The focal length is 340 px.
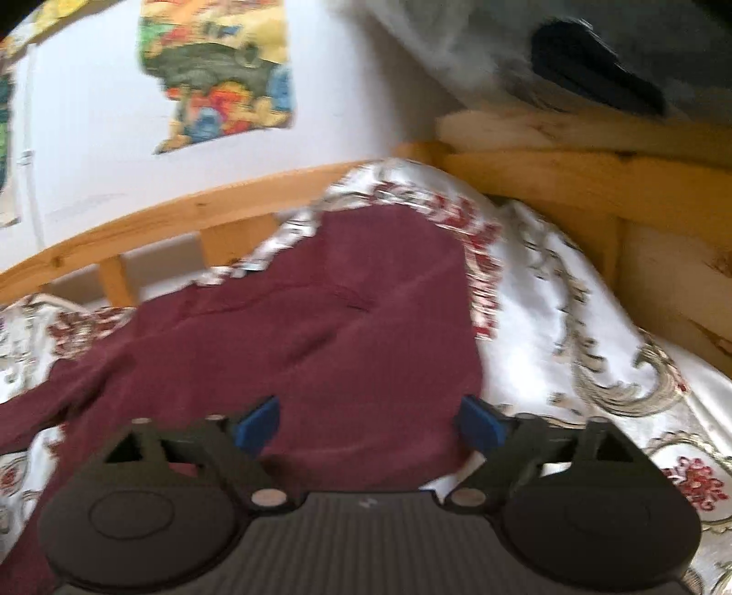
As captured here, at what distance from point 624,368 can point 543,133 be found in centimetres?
25.5

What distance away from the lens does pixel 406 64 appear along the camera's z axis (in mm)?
485

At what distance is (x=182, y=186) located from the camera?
46.6 centimetres

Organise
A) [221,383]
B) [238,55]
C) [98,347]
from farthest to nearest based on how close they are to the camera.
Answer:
[238,55]
[98,347]
[221,383]

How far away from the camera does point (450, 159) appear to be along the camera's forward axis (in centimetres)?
44.7

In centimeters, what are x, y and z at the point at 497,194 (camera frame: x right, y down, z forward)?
(14.9, -14.7, 36.3)

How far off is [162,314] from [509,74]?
438mm

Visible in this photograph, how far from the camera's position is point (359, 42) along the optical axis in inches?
17.73

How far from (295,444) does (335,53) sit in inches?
23.29

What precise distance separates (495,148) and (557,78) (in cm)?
20.8

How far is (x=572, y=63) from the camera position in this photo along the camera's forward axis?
145 millimetres

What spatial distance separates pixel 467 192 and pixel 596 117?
16.0 cm

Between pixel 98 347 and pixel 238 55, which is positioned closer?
pixel 98 347

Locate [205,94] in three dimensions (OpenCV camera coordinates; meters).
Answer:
(-0.272, -0.369, 0.420)

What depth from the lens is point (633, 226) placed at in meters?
0.217

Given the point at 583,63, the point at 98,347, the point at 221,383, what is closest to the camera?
the point at 583,63

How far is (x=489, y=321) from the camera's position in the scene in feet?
0.830

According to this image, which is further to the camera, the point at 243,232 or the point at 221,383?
the point at 243,232

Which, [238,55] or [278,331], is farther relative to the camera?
[238,55]

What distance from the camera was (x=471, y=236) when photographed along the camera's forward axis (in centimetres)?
29.9

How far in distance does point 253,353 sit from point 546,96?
0.330m

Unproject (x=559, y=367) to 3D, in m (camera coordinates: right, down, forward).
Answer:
(0.130, 0.033, 0.208)

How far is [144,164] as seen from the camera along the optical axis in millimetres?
431
